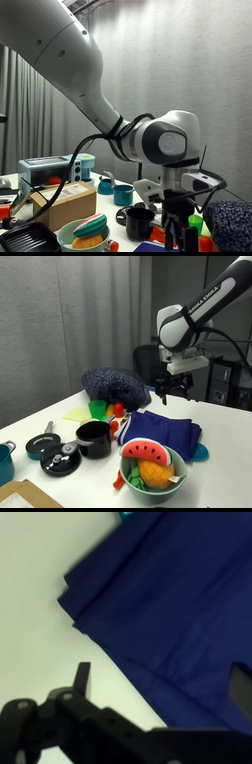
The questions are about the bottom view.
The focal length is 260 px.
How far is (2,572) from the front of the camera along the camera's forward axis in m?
0.280

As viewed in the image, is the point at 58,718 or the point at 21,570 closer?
the point at 58,718

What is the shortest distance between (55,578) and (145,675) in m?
0.146

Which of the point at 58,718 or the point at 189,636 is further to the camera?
the point at 189,636

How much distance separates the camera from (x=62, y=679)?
313 millimetres

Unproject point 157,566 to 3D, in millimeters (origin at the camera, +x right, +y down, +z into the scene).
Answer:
(29, -66, 239)

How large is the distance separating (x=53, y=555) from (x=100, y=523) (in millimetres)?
60

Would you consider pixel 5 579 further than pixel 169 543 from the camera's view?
Yes

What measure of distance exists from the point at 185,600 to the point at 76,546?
0.415ft

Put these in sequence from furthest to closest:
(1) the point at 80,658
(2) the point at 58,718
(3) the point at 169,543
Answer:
1. (1) the point at 80,658
2. (3) the point at 169,543
3. (2) the point at 58,718

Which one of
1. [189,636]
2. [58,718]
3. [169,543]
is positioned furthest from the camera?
[189,636]

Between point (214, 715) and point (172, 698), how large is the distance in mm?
53

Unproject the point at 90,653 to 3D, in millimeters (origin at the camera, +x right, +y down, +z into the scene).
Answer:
(-42, 19, 302)

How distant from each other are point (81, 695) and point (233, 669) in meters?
0.094

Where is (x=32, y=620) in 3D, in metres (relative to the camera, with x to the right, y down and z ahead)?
(-0.109, -0.020, 0.294)

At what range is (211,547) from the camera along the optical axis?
24.1 cm

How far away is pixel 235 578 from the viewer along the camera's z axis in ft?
0.819

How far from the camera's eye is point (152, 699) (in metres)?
0.294

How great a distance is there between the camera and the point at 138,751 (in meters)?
0.076

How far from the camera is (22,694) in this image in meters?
0.322

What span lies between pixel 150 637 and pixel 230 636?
0.079m

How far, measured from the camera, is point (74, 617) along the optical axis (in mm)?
257

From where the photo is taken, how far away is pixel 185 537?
9.27 inches
